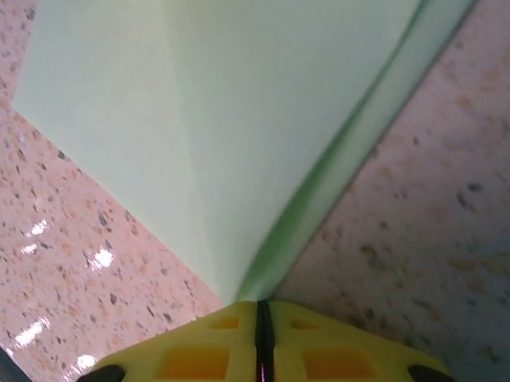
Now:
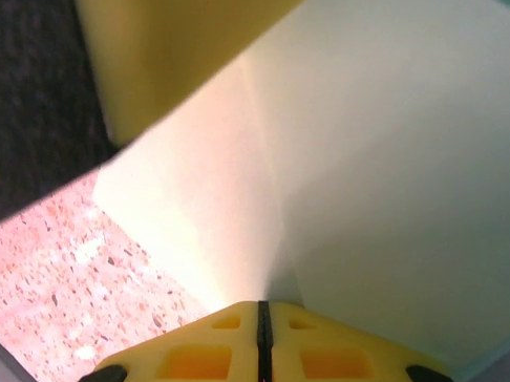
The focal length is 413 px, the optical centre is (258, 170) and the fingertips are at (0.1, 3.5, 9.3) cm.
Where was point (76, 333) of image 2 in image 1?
[13, 244]
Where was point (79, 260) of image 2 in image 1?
[27, 158]
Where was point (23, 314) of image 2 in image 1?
out of view
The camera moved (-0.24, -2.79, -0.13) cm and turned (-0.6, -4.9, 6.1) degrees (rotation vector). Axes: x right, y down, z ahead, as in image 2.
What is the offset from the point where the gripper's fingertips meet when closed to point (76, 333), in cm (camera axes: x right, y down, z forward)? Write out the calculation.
Match in image 1: (13, 244)
Lens distortion: small
Without the rotation = (13, 244) rotated by (0.6, 4.9, -6.1) degrees = (67, 259)
Disparity in y = 259 − 333 = -74 px
Pixels from centre = 259 − 170 = 89 px
Depth = (focal length × move down − pixels from centre × move ahead) / disparity = (413 × (-2.79) − 89 × (-0.13)) / (-74) = (-1152.27 − (-11.57)) / (-74) = -1140.7 / (-74) = 15.4 cm
Right of the camera ≈ -6.9 cm
Down from the camera ≈ 6.2 cm
From the fingertips = (right, down, depth) − fingertips = (-6.9, 6.2, 15.4) − (0.1, 3.5, 9.3) = (-7.0, 2.7, 6.1) cm
Between the fingers? no
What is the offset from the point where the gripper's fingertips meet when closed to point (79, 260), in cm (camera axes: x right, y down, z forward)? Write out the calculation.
Match in image 1: (27, 158)
Lens distortion: small
Without the rotation = (27, 158) rotated by (0.6, 4.9, -6.1) degrees = (71, 176)
Disparity in y = 176 − 260 = -84 px
Pixels from centre = 176 − 170 = 6 px
Depth = (focal length × move down − pixels from centre × move ahead) / disparity = (413 × (-2.79) − 6 × (-0.13)) / (-84) = (-1152.27 − (-0.78)) / (-84) = -1151.49 / (-84) = 13.7 cm
Right of the camera = (x − centre x) × depth / focal length = (79 − 258) × 13.7 / 413 = -5.9 cm
Down from the camera = (y − centre y) × depth / focal length = (260 − 170) × 13.7 / 413 = 3.0 cm
From the fingertips = (right, down, depth) − fingertips = (-5.9, 3.0, 13.7) − (0.1, 3.5, 9.3) = (-6.0, -0.5, 4.4) cm
Between the fingers? no
